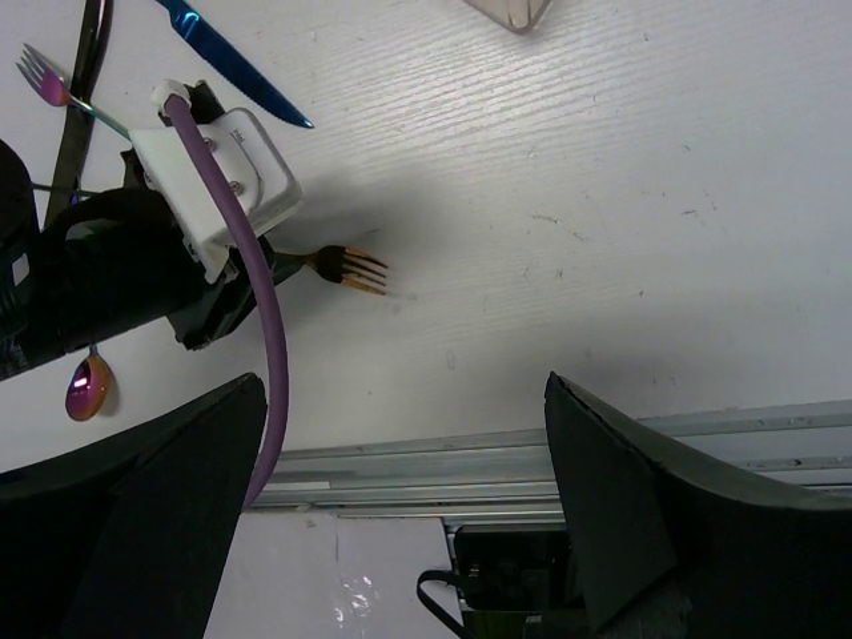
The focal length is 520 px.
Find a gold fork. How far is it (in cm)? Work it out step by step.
Location: (350, 266)
Edge pixels: (328, 280), (338, 245)
Size in the image = √((338 - 328)² + (280 - 245)²) = 36 px
True size ≈ 2.5 cm
Distance from the camera = focal length · true size / size in the image = 520 · 2.5 / 36 = 36.1 cm
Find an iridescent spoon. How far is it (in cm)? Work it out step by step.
Location: (89, 385)
Edge pixels: (73, 419), (103, 359)
Size in the image = √((103 - 73)² + (419 - 359)²) = 67 px
True size ≈ 5.4 cm
Distance from the camera = focal length · true size / size in the image = 520 · 5.4 / 67 = 41.9 cm
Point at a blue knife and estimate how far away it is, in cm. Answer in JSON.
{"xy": [188, 23], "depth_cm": 34.8}
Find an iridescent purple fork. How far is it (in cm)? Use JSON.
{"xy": [45, 79], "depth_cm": 38.1}
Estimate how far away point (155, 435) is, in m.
0.10
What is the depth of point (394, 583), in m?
0.42
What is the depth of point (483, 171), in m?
0.33
